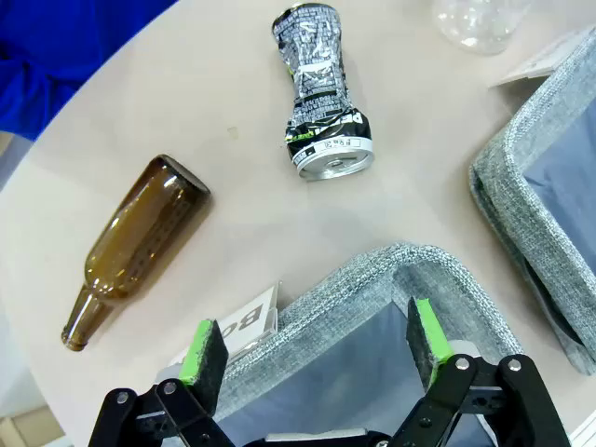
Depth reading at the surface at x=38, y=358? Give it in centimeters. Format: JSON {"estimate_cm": 28.2}
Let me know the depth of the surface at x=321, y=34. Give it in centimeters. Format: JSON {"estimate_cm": 21.5}
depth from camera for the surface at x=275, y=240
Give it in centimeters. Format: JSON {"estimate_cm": 25.6}
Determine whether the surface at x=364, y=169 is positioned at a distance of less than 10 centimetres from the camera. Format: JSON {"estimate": false}
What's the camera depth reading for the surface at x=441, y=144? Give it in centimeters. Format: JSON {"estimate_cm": 24.4}
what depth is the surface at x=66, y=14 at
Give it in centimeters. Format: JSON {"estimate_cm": 22.9}
